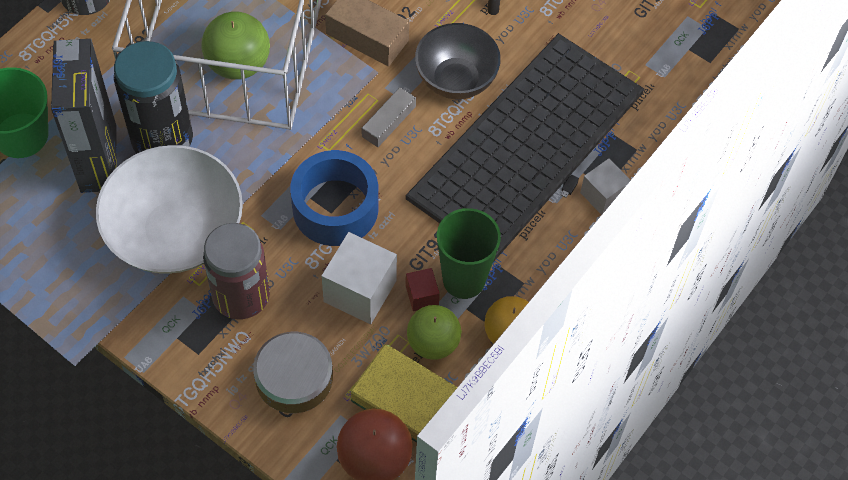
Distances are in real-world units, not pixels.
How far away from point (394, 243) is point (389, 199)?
5.9 centimetres

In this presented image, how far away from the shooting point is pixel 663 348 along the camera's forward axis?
76.01 inches

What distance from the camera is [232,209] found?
5.574ft

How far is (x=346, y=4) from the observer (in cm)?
182.4

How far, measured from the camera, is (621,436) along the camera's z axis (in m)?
2.13

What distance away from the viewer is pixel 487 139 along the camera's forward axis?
69.50 inches

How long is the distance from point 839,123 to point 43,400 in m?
1.30

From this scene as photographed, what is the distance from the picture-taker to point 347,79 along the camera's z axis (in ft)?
5.97

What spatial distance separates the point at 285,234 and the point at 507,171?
0.884ft

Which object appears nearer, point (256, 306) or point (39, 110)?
point (256, 306)

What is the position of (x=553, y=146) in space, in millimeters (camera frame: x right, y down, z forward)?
(153, -111, 1765)

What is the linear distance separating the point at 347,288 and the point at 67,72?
0.38 metres

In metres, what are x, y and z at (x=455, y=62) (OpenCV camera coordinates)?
(0.039, -0.218, 1.832)

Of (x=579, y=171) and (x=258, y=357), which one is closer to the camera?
(x=258, y=357)

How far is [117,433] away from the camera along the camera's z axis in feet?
7.78

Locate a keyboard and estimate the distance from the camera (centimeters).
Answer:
(528,139), 177.0 centimeters

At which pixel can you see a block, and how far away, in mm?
[359, 278], 1620 mm

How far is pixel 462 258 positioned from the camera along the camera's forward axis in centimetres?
169.6

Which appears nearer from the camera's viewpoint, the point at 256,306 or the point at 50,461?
the point at 256,306
